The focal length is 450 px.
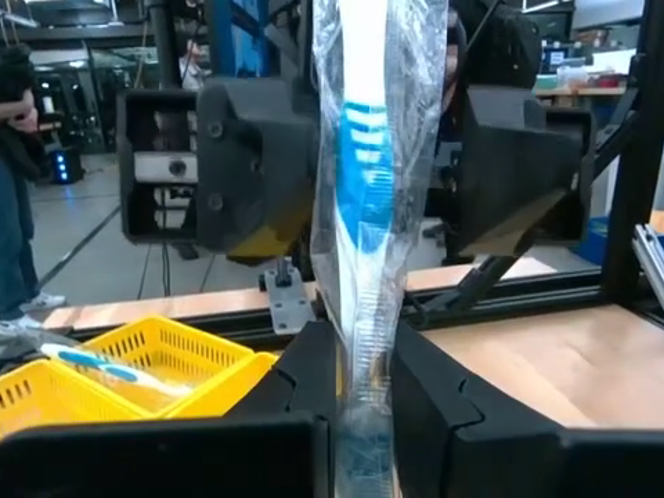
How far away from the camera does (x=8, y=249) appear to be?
2119mm

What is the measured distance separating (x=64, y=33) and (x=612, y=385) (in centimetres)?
555.4

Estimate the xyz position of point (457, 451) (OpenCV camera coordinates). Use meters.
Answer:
(0.016, 0.026, 0.058)

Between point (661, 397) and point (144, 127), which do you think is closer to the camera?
point (144, 127)

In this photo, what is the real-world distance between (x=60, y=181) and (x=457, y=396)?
5.943 meters

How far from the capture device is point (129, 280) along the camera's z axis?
277.3cm

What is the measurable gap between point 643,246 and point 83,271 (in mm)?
3136

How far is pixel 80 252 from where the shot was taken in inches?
129.33

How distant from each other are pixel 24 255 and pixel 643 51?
263.7 centimetres

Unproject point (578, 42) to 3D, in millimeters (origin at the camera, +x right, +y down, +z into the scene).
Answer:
(2442, -2048, 4496)

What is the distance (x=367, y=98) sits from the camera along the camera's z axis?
3.54 inches

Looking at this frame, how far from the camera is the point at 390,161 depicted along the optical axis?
9.1 centimetres

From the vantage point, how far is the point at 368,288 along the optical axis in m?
0.090

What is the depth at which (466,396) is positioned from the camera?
0.219 feet

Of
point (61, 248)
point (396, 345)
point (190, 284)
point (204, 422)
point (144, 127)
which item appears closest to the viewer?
point (204, 422)

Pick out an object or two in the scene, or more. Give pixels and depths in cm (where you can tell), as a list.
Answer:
- bin (79, 394): 35.9 cm
- clear wrapper (358, 208)

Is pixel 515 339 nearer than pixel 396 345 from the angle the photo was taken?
No

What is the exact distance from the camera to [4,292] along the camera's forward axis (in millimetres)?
2197
